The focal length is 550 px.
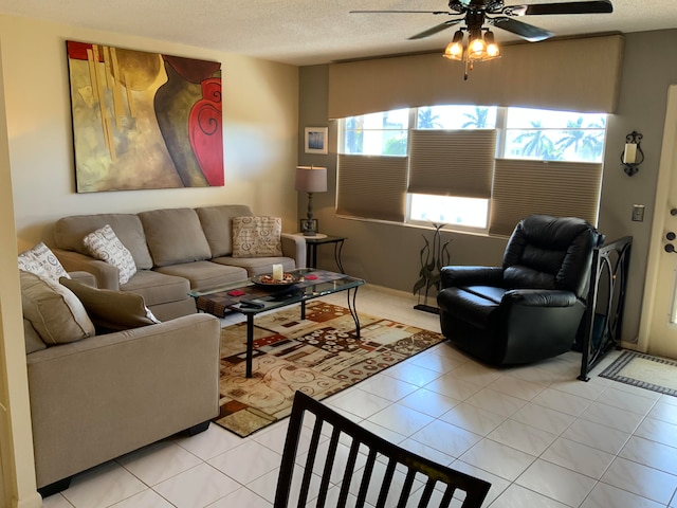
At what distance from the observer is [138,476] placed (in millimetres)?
2557

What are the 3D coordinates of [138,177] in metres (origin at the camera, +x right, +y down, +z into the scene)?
(-1.81, -0.69, 5.00)

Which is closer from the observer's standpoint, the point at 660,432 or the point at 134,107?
the point at 660,432

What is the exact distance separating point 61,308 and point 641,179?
4.07 m

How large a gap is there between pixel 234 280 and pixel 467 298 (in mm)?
2003

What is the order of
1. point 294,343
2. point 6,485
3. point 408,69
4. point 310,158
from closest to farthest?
1. point 6,485
2. point 294,343
3. point 408,69
4. point 310,158

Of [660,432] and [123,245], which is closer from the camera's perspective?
[660,432]

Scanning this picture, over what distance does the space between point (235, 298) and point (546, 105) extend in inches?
117

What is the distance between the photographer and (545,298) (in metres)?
3.84

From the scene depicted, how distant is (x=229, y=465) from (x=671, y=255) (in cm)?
359

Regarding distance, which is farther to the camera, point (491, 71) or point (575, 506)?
point (491, 71)

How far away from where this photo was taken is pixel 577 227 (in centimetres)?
409

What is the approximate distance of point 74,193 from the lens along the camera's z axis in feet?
15.2

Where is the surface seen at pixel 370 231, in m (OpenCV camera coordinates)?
(0.35, -0.25, 6.01)

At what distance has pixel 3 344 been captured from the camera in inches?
82.7

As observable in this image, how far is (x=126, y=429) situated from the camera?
2.57 metres

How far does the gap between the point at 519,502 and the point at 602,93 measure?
3.23 meters

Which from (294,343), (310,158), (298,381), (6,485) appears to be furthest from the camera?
(310,158)

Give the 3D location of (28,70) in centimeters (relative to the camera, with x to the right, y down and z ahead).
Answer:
(-238, -140, 423)

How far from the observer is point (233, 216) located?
5.57 m

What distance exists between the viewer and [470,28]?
9.27ft

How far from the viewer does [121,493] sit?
7.98ft

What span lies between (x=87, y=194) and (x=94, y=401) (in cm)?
278
